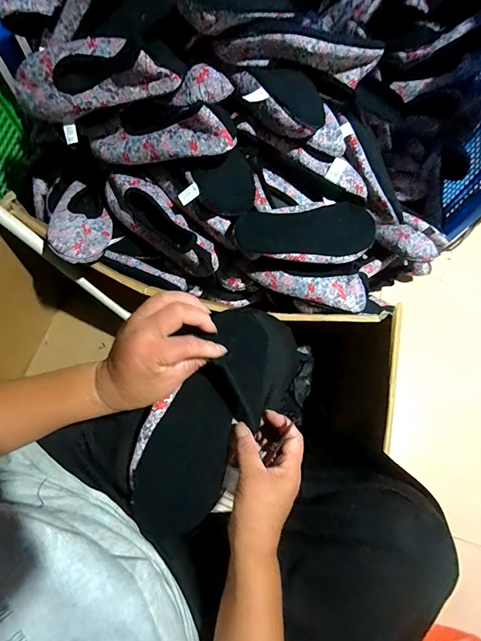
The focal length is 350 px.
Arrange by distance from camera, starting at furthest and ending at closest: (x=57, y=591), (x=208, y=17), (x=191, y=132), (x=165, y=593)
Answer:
1. (x=191, y=132)
2. (x=208, y=17)
3. (x=165, y=593)
4. (x=57, y=591)

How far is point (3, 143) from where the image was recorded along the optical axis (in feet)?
2.39

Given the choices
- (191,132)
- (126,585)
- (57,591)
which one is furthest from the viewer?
(191,132)

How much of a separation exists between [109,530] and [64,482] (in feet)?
0.26

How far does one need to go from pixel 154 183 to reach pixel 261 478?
50.0 centimetres

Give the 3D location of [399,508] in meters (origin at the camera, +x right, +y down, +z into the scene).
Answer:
(0.174, 0.206, 0.386)

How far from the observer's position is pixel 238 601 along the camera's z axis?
1.052ft

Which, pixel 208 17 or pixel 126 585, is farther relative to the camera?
pixel 208 17

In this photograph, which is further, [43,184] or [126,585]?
[43,184]

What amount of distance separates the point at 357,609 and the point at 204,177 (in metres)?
0.59

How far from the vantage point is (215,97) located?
0.51m

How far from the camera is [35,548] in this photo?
0.26 metres

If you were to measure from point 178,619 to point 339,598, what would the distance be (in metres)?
0.17

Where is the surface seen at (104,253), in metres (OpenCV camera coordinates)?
(-0.241, -0.119, 0.626)

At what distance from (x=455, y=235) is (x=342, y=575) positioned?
0.78 m

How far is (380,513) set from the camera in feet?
1.28

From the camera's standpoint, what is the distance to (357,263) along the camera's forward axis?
616 mm

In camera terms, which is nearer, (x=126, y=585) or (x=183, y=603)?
(x=126, y=585)

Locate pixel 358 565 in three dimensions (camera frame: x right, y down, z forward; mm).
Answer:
(128, 266, 382)

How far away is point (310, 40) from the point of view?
1.654 feet

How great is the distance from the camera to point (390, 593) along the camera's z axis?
0.36 meters

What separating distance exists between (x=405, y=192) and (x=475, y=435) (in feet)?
2.33

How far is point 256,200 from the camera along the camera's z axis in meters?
0.58
